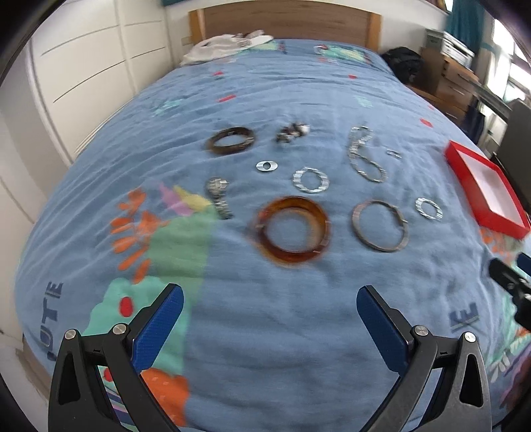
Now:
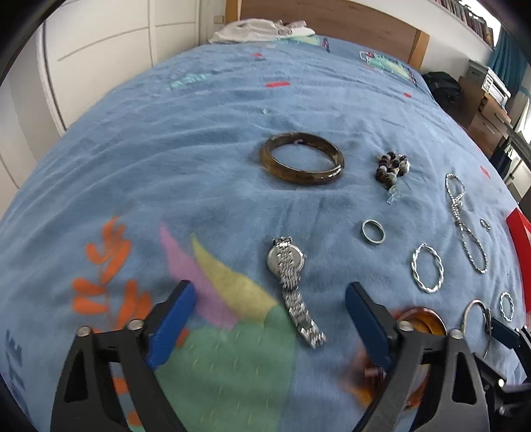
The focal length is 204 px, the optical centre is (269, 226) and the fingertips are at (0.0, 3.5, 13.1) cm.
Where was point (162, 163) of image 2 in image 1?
[157, 159]
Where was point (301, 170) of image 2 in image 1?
[226, 146]
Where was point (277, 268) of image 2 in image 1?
[210, 189]
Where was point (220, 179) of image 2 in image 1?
[186, 159]
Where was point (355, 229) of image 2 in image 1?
[254, 167]
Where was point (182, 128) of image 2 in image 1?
[165, 140]
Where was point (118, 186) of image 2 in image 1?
[134, 174]
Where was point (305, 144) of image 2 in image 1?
[235, 133]
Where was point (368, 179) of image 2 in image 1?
[270, 142]
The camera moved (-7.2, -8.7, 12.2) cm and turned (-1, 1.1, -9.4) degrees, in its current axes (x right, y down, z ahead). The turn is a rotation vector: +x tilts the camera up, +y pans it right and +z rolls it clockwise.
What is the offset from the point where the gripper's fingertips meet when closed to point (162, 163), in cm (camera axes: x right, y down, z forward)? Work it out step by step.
In image 1: (157, 159)
Lens distortion: too large to triangulate
Estimated depth ≈ 15.3 cm
Right of the camera ≈ -9.3 cm
Down from the camera ≈ -5.4 cm
From the fingertips = (right, down, depth) − fingertips = (-9.3, -5.4, 15.3) − (0.0, 3.5, 13.1) = (-9.3, -8.9, 2.2) cm
Would closing now pinch that exact spot? no
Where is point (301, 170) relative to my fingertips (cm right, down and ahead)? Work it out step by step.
In image 1: (226, 146)
Lens distortion: too large to triangulate
Estimated depth ≈ 15.1 cm
Right of the camera = (x − centre x) × depth ÷ focal length = (301 − 269) × 15.1 ÷ 204 = 2.4 cm
Down from the camera = (y − centre y) × depth ÷ focal length = (170 − 226) × 15.1 ÷ 204 = -4.1 cm
From the fingertips = (right, down, depth) − fingertips = (2.4, -4.1, 15.1) − (0.0, 3.5, 13.1) = (2.4, -7.6, 2.0) cm
Would closing now pinch that exact spot? no
